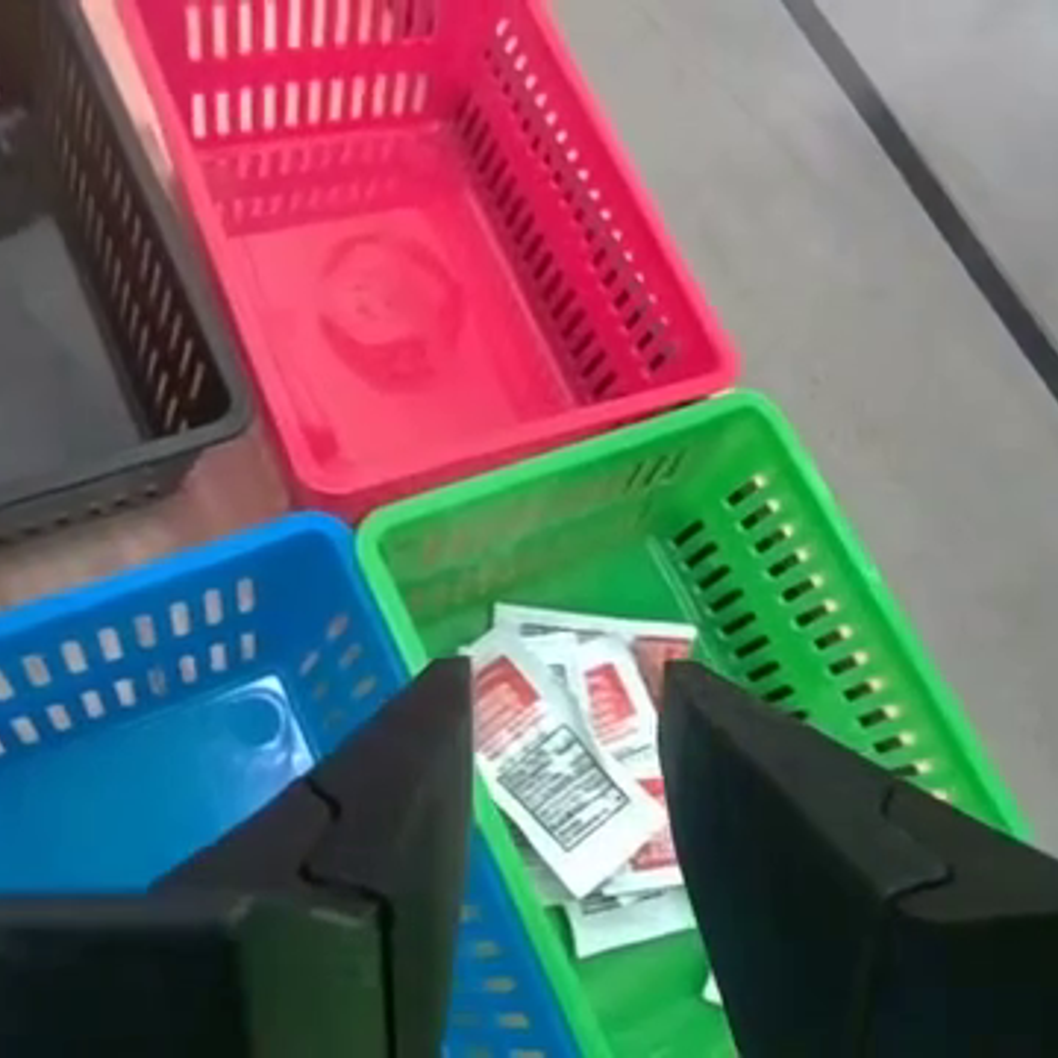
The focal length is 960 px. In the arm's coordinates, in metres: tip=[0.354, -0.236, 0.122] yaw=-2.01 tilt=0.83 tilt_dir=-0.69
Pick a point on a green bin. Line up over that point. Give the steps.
Green bin: pixel (668, 524)
Spot straight below the gripper: (368, 840)
Offset right in the image ≈ 0.078 m
Offset up in the image ≈ 0.086 m
Image right, in the arm's axes = (cos(yaw), sin(yaw)) = (cos(-2.01), sin(-2.01)) = (-0.425, -0.905)
Image up, in the arm's axes = (-sin(yaw), cos(yaw)) = (0.905, -0.425)
Move = offset right × image right + offset up × image up = 0.078 × (-0.425, -0.905) + 0.086 × (0.905, -0.425) = (0.045, -0.107) m
Goal = tip + move = (0.354, -0.236) + (0.045, -0.107) = (0.399, -0.343) m
Length of the move = √(0.045² + (-0.107)²) = 0.116 m
Lined up before moving (within 0.02 m)? 0.116 ≥ 0.02, so no
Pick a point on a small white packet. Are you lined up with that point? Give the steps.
Small white packet: pixel (565, 792)
Spot straight below the gripper: (368, 840)
Offset right in the image ≈ 0.042 m
Offset up in the image ≈ 0.011 m
Image right, in the arm's axes = (cos(yaw), sin(yaw)) = (cos(-2.01), sin(-2.01)) = (-0.425, -0.905)
Image up, in the arm's axes = (-sin(yaw), cos(yaw)) = (0.905, -0.425)
Move = offset right × image right + offset up × image up = 0.042 × (-0.425, -0.905) + 0.011 × (0.905, -0.425) = (-0.008, -0.043) m
Goal = tip + move = (0.354, -0.236) + (-0.008, -0.043) = (0.346, -0.279) m
Length of the move = √((-0.008)² + (-0.043)²) = 0.044 m
Lined up (within 0.02 m)? 0.044 ≥ 0.02, so no
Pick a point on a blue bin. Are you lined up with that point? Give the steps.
Blue bin: pixel (22, 759)
Spot straight below the gripper: (368, 840)
Offset right in the image ≈ -0.077 m
Offset up in the image ≈ 0.014 m
Image right, in the arm's axes = (cos(yaw), sin(yaw)) = (cos(-2.01), sin(-2.01)) = (-0.425, -0.905)
Image up, in the arm's axes = (-sin(yaw), cos(yaw)) = (0.905, -0.425)
Move = offset right × image right + offset up × image up = -0.077 × (-0.425, -0.905) + 0.014 × (0.905, -0.425) = (0.045, 0.064) m
Goal = tip + move = (0.354, -0.236) + (0.045, 0.064) = (0.399, -0.172) m
Length of the move = √(0.045² + 0.064²) = 0.078 m
Lined up (within 0.02 m)? 0.078 ≥ 0.02, so no
